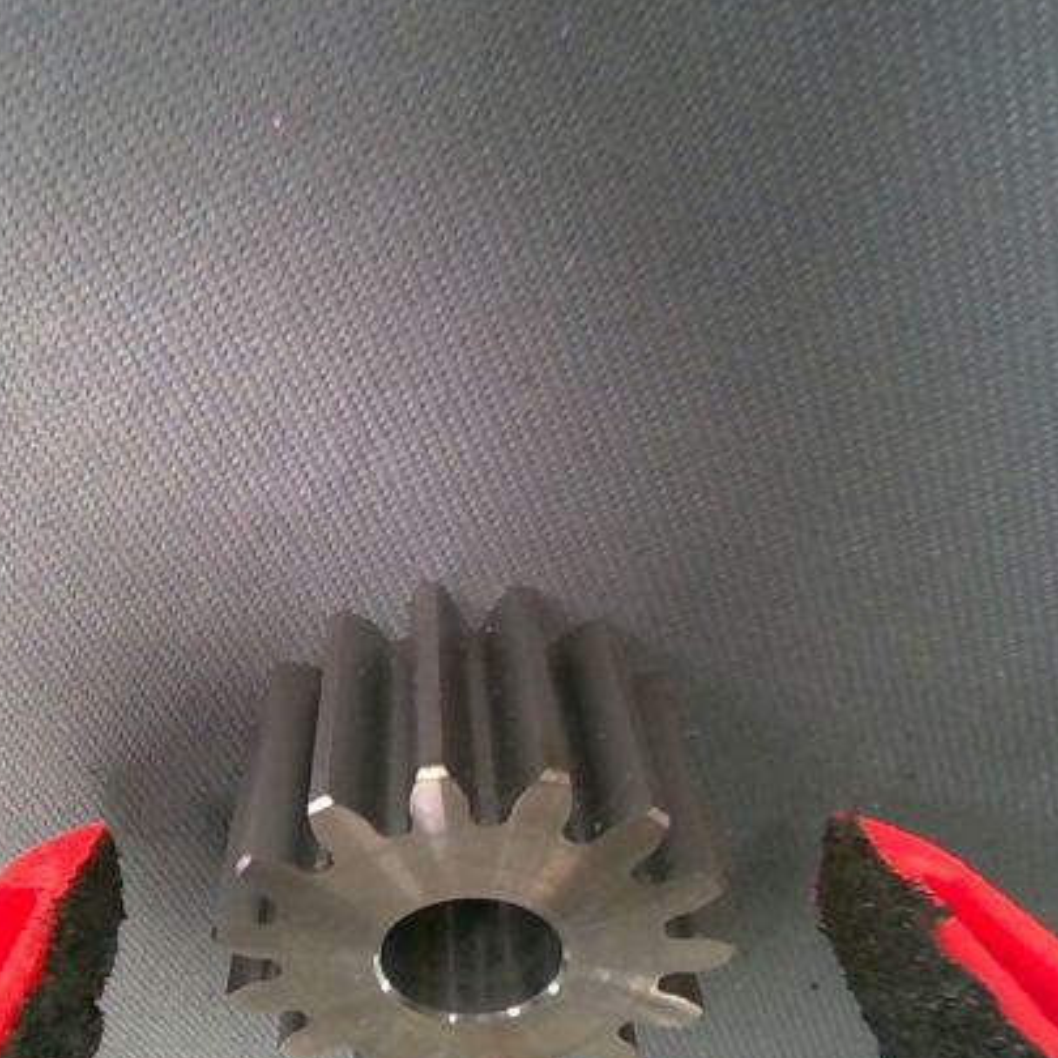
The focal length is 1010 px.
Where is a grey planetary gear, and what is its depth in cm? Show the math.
Position in the image: (466, 858)
Endpoints: (218, 912), (693, 785)
Span in pixels = sqrt((693 - 218)^2 + (912 - 785)^2) = 492 px
True span: about 3.9 cm
Distance from the camera = focal length * true span / span in pixels = 1010 * 3.9 / 492 = 8.0 cm
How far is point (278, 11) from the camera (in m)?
0.064
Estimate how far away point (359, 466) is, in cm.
8.2
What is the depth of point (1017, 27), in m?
0.064
